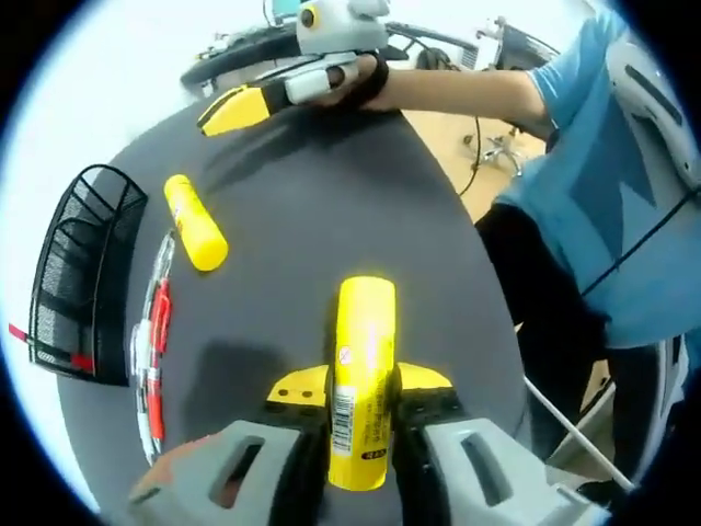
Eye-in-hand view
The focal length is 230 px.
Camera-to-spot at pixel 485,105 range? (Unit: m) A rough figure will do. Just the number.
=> 0.19
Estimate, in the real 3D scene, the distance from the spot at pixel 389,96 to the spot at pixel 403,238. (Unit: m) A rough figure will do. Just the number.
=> 0.17
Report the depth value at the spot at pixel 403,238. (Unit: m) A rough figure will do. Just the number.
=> 0.15
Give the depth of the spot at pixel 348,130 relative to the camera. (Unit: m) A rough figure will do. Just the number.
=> 0.21
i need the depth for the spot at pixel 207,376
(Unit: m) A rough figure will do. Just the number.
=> 0.12
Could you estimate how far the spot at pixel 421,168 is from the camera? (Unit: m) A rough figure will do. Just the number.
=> 0.18
